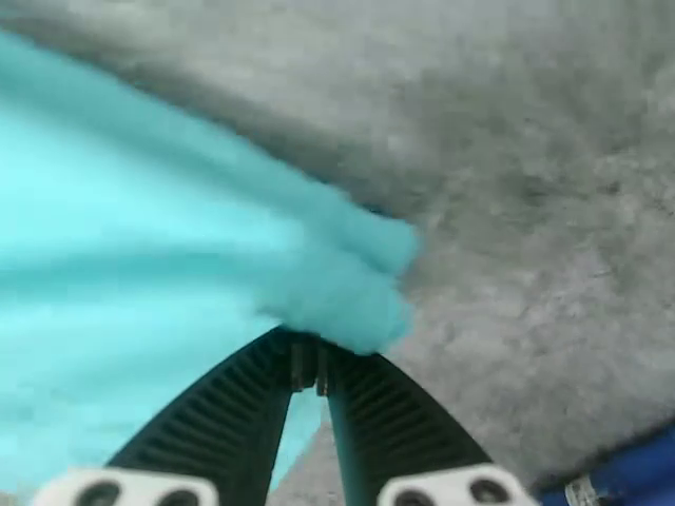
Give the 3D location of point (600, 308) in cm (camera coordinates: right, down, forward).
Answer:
(7.1, 1.5, 13.3)

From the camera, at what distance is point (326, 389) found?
11.9cm

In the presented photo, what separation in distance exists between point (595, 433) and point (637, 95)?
114 millimetres

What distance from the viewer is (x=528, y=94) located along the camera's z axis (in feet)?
0.35

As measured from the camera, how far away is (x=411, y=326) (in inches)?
5.61

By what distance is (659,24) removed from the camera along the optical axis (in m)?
0.10

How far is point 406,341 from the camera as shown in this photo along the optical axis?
5.75 inches

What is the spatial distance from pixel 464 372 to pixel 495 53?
95 millimetres

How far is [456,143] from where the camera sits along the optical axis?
0.371 ft

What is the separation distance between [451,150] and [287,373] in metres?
0.07

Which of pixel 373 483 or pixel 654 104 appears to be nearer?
pixel 373 483

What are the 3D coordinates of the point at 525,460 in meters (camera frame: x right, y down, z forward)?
(0.064, 0.075, 0.173)

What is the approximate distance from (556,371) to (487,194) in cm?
6.6

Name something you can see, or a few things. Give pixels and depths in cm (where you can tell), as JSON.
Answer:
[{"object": "blue shirt", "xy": [623, 474], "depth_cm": 15.6}, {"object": "teal shirt", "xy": [347, 300]}]

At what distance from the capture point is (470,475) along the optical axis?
0.07m

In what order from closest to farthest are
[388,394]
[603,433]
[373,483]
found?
[373,483]
[388,394]
[603,433]

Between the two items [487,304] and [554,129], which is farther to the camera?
[487,304]

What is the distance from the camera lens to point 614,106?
0.347 ft
